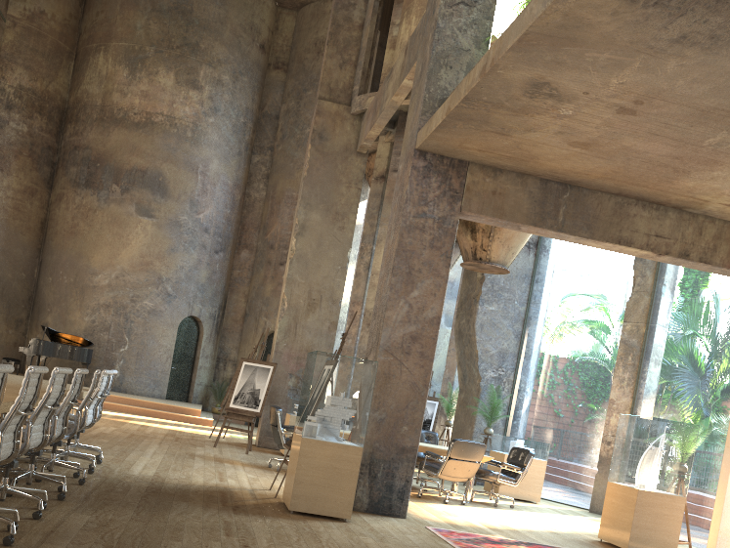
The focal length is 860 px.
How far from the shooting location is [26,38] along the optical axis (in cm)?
2248

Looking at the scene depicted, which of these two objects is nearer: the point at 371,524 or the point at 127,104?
the point at 371,524

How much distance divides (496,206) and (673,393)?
89.6 ft

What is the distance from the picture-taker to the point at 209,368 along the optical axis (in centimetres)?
2329

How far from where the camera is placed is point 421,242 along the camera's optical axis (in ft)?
30.3

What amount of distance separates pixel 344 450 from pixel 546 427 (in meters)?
26.2

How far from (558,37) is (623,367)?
29.5ft

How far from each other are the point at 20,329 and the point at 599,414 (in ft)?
73.7

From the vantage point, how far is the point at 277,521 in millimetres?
7178

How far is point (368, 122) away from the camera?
15.5 meters

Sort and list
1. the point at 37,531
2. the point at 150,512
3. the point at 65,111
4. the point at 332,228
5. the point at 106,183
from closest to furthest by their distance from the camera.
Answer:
1. the point at 37,531
2. the point at 150,512
3. the point at 332,228
4. the point at 106,183
5. the point at 65,111

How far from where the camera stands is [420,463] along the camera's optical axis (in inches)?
453

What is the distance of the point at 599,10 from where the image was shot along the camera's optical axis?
229 inches

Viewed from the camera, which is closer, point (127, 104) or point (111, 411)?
point (111, 411)

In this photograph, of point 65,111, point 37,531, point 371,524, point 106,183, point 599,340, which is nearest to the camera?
point 37,531

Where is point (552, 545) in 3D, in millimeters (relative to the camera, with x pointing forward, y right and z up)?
(8703, 1970, -2822)

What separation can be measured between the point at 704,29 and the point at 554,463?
2824cm

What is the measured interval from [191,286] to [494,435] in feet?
102

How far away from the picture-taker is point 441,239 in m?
9.27

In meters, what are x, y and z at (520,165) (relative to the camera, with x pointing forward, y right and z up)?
(9.25, 1.61, 1.10)

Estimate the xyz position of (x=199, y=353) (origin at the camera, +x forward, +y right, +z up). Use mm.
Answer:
(22811, -4409, -2101)

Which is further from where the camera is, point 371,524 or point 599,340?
point 599,340

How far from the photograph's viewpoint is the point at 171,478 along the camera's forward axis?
29.0 ft
